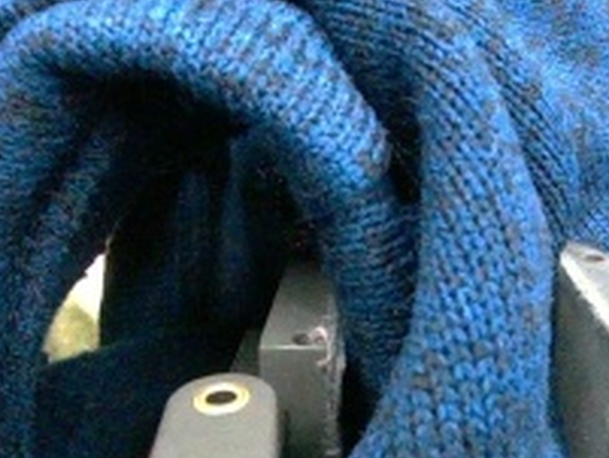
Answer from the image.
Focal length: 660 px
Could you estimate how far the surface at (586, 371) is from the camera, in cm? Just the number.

7.7

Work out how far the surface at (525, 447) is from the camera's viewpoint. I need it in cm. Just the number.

6.7

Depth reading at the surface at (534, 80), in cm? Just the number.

8.5

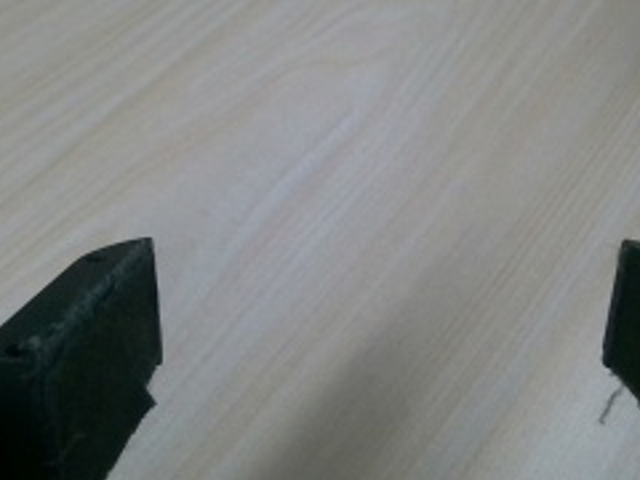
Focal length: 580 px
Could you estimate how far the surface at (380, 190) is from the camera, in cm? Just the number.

18.7

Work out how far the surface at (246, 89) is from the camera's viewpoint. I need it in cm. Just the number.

20.2

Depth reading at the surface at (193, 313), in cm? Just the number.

16.8

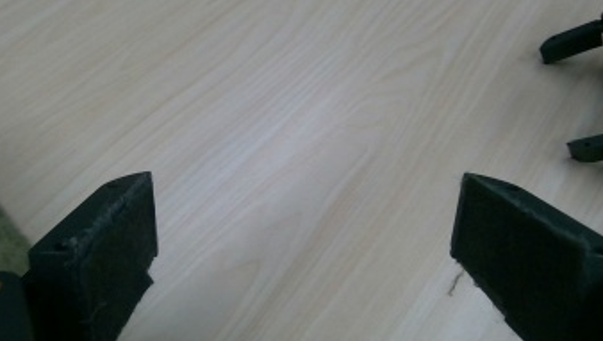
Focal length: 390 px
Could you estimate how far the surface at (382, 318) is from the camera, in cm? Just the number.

23.8

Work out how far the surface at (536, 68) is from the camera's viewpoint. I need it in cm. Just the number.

35.0

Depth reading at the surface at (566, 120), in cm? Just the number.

32.7

